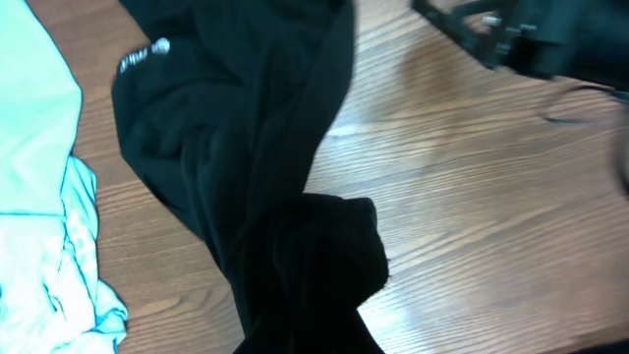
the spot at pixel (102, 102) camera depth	15in
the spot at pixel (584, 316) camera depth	17in
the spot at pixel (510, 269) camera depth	17in
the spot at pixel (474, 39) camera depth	7in
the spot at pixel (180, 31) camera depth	15in
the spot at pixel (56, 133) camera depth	15in
